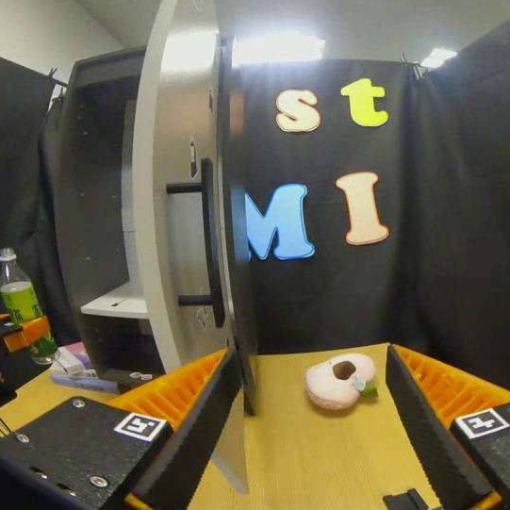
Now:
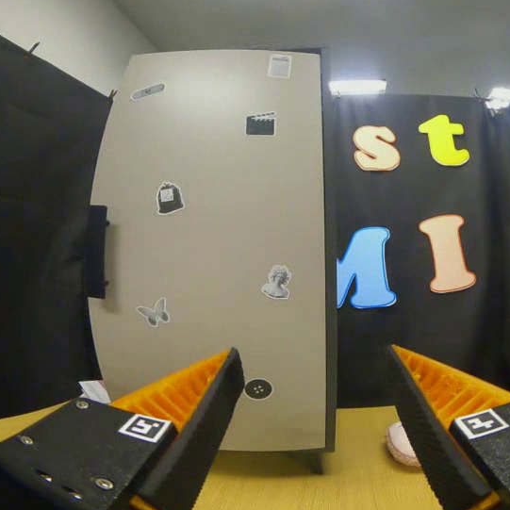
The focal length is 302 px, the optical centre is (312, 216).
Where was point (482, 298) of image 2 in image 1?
[395, 250]
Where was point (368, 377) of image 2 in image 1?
[289, 322]
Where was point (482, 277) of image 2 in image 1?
[395, 230]
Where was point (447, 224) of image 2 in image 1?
[362, 181]
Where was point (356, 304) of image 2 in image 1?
[279, 256]
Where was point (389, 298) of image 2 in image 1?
[308, 249]
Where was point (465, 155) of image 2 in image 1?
[383, 116]
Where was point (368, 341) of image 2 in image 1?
[290, 290]
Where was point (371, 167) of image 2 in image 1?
[292, 128]
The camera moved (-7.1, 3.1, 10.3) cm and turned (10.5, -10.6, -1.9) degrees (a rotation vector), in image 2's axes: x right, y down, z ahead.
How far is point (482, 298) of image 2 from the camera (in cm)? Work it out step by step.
Same point in image 1: (395, 250)
Lens distortion: too large to triangulate
Depth by eye: about 84.3 cm
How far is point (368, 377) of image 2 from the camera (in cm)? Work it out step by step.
Same point in image 1: (289, 322)
Lens distortion: too large to triangulate
Depth by eye: about 82.8 cm
